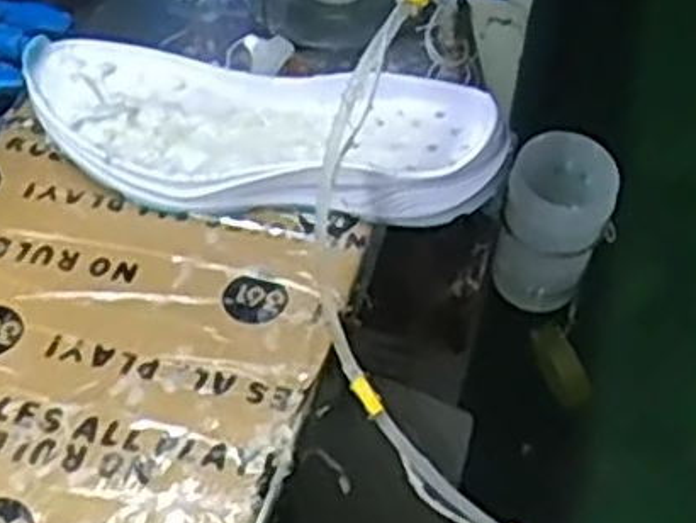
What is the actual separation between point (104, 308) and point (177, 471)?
0.107 metres

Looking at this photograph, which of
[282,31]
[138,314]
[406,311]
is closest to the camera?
[138,314]

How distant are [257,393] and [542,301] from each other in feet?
1.074

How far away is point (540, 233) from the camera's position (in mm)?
742

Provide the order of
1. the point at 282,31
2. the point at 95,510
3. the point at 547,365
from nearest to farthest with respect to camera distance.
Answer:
the point at 95,510
the point at 282,31
the point at 547,365

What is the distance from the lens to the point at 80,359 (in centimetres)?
55.6

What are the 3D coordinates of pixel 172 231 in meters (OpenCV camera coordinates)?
(-0.099, -0.017, 0.614)

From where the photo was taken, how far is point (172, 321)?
22.62 inches

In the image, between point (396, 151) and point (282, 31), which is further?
point (282, 31)

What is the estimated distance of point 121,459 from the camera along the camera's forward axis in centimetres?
52.1

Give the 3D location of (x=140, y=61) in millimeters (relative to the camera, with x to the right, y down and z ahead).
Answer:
(-128, -124, 666)

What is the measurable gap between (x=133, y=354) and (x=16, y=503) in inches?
3.62

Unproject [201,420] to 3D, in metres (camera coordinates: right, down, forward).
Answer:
(-0.071, 0.077, 0.537)

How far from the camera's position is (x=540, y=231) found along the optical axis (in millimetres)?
742

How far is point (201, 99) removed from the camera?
25.94 inches

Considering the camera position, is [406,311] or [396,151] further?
[406,311]

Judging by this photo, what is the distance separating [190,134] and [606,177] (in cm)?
29.9

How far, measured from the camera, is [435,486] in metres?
0.538

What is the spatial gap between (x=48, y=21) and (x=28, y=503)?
0.416 m

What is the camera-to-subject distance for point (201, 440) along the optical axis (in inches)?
20.74

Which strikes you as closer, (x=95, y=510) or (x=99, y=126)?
(x=95, y=510)

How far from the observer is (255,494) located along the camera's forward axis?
1.678 ft

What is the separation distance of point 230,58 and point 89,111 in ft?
0.408
